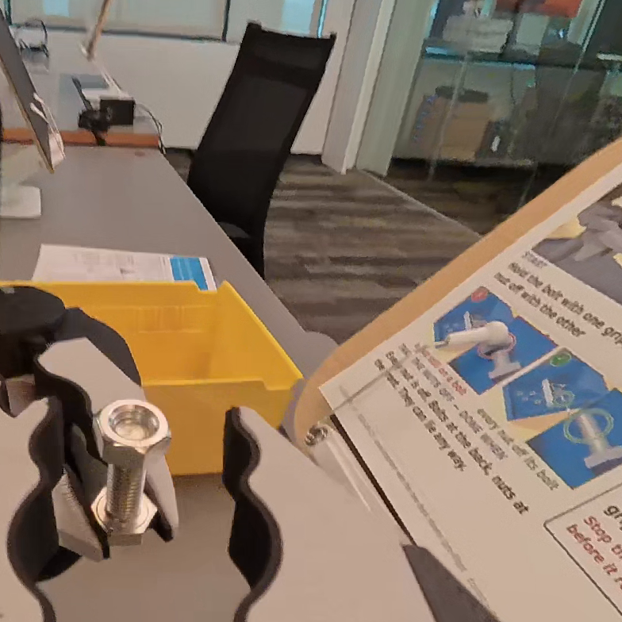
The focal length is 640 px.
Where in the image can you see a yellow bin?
[207, 363]

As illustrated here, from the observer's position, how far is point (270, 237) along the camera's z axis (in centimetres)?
375.0

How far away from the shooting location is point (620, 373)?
10.96 inches

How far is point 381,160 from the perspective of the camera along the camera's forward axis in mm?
5581

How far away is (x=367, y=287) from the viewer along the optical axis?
325.9 centimetres

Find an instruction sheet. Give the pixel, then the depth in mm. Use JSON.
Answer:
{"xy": [619, 454], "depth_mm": 253}

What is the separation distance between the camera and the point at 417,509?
268mm

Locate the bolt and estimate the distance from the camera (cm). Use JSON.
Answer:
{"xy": [128, 470], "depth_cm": 14.4}

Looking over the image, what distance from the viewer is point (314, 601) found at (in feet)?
0.261

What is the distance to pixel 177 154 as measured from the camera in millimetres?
5348
